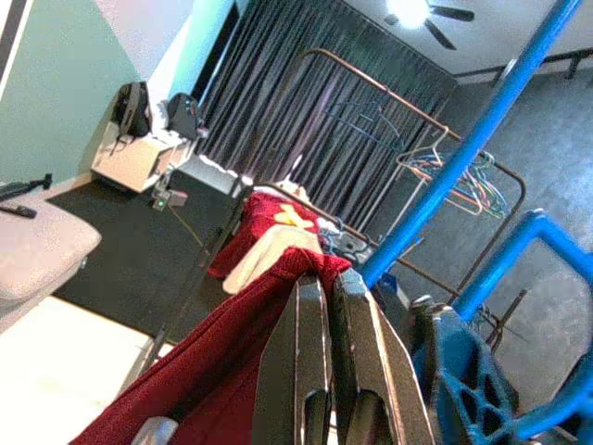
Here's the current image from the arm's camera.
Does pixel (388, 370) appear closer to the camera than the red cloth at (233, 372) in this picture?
yes
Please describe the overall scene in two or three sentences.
The view is tilted and shows a room with long dark curtains, a grey wall and a ceiling fan with a bright light. A metal rack with several hangers stands in the middle, with fabric draped below it. Two dark bags rest on a light-coloured piece of furniture on the left, and blue bars cross the right side of the view.
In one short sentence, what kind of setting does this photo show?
The photo shows an indoor room with a dark floor covering.
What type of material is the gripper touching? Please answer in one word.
Fabric
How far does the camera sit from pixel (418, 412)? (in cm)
about 6.3 centimetres
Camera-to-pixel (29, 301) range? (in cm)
about 109.6 centimetres
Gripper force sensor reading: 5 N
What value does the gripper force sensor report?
5 N
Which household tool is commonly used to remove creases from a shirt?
A clothes iron
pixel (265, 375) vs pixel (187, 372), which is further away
pixel (187, 372)
